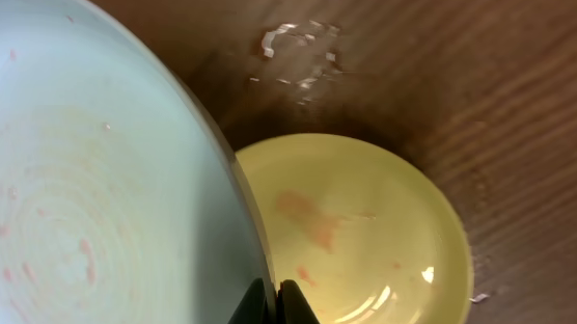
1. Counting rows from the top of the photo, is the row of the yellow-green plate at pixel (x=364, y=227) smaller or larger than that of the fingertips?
smaller
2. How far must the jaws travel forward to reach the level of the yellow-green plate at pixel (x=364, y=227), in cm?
11.1 centimeters
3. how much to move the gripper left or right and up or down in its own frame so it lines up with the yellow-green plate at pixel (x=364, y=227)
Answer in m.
0.058 meters right and 0.050 meters down
